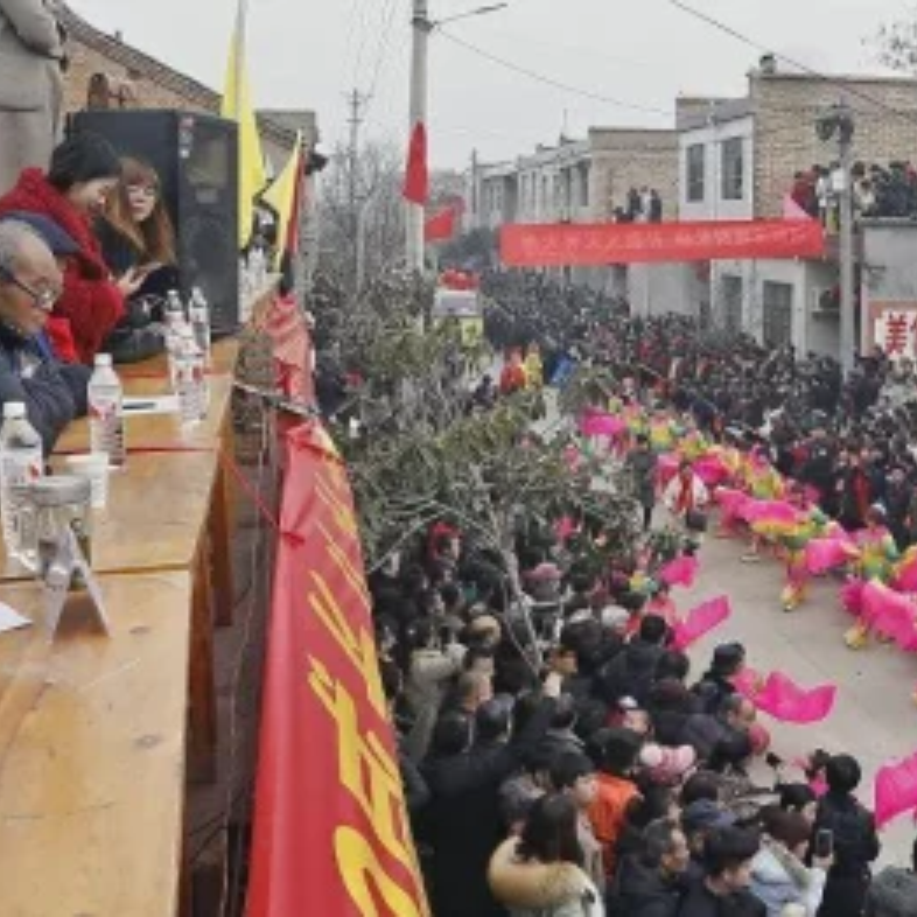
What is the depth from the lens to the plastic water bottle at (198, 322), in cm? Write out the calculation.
Edge pixels: (195, 287), (206, 367)
True size across the line of sight ~ 28.8 cm
Size in the image = sqrt((206 - 195)**2 + (367 - 287)**2) = 81 px
Focal length ~ 1680 px
Distance = focal length * true size / size in the image = 1680 * 28.8 / 81 = 597.3 cm
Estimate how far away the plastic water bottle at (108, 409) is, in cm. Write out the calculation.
Edge pixels: (102, 353), (109, 463)
True size across the line of sight ~ 25.0 cm
Size in the image = sqrt((109 - 102)**2 + (463 - 353)**2) = 110 px
Distance = focal length * true size / size in the image = 1680 * 25.0 / 110 = 381.8 cm
